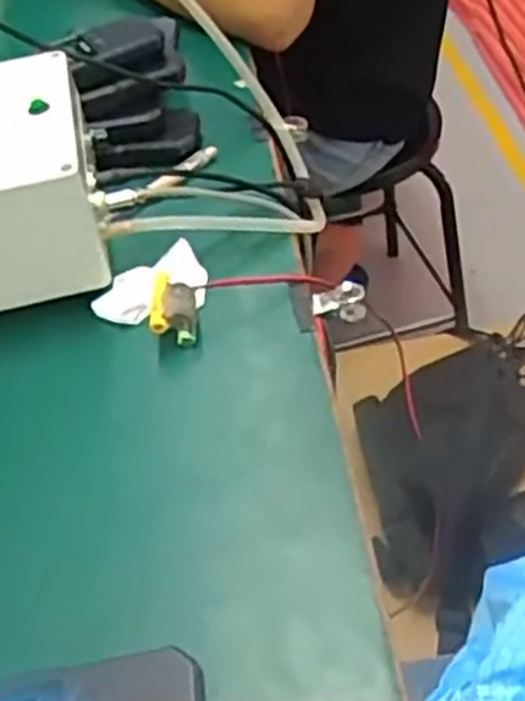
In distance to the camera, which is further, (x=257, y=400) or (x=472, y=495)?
(x=472, y=495)

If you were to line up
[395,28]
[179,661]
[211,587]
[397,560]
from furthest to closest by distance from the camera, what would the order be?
[395,28] > [397,560] > [211,587] > [179,661]

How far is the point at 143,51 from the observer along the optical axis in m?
0.637

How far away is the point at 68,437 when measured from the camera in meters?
0.509

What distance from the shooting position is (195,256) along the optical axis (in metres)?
0.578

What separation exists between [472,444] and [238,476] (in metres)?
0.443

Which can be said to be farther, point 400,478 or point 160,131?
point 400,478

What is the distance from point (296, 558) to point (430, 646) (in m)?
0.428

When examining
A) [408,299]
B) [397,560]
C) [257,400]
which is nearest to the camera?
[257,400]

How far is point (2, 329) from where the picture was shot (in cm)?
54.4

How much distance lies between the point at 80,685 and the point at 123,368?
0.206 m

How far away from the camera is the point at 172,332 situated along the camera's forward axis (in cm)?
53.5

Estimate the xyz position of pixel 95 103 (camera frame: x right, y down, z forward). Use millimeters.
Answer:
(-125, -185, 635)

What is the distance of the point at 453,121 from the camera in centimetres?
170.4

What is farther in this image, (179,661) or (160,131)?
(160,131)

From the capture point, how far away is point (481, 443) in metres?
0.858

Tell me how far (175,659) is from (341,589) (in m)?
0.084

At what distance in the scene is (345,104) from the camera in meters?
0.964

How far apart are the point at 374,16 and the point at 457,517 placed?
525 millimetres

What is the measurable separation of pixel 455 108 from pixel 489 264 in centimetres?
33.8

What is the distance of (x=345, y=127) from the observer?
1008 mm

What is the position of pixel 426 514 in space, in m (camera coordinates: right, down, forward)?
(0.151, 0.149, 0.826)

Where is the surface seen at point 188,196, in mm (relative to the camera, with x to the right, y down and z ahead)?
(-49, -101, 565)
